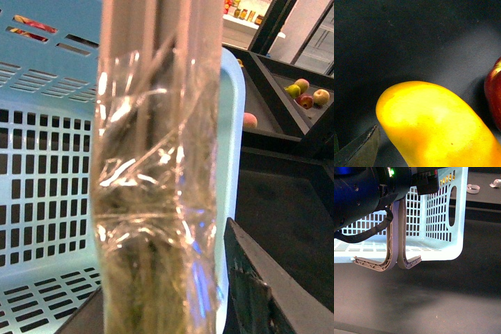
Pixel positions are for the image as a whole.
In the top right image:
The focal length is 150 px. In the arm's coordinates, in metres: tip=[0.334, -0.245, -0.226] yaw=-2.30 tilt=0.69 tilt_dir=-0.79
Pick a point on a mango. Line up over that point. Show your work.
Mango: pixel (437, 141)
Where the gripper would land: (438, 127)
Error right in the picture ~ -0.001 m
Error up in the picture ~ -0.008 m
Picture right, in the arm's axes = (cos(yaw), sin(yaw)) = (cos(-2.30), sin(-2.30)) = (-0.666, -0.746)
Picture up, in the arm's axes = (-sin(yaw), cos(yaw)) = (0.746, -0.666)
Move = error right * picture right + error up * picture up = -0.001 * (-0.666, -0.746) + (-0.008) * (0.746, -0.666) = (-0.005, 0.006) m
New position = tip + move = (0.334, -0.245) + (-0.005, 0.006) = (0.329, -0.239) m
Distance to move = sqrt((-0.005)**2 + 0.006**2) = 0.008 m
Lined up before moving (within 0.02 m)? 0.008 < 0.02, so yes
